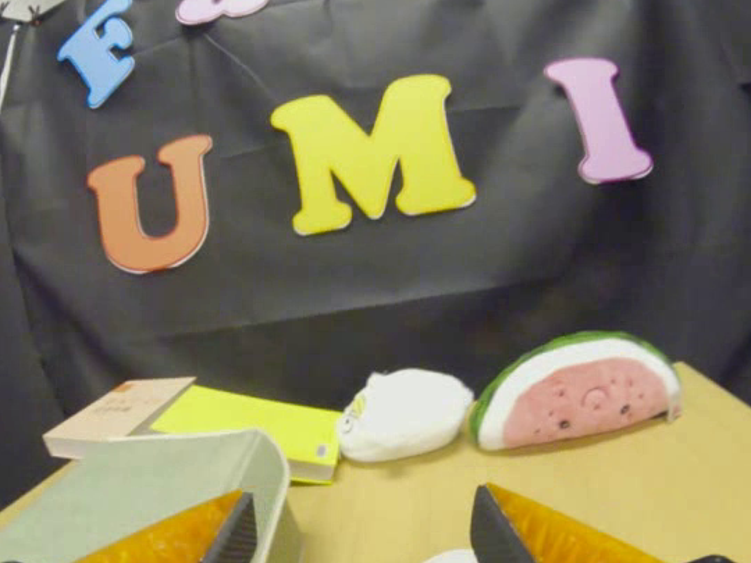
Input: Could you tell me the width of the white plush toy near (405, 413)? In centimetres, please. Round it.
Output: Approximately 19 centimetres.
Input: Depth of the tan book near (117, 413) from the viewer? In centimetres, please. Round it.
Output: It's 59 centimetres away.
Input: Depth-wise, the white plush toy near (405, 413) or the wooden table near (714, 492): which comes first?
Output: The wooden table, by the look of it.
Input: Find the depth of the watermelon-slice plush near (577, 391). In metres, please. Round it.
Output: 0.51 metres.
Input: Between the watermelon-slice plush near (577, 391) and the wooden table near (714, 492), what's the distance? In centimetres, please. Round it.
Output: Somewhere around 24 centimetres.
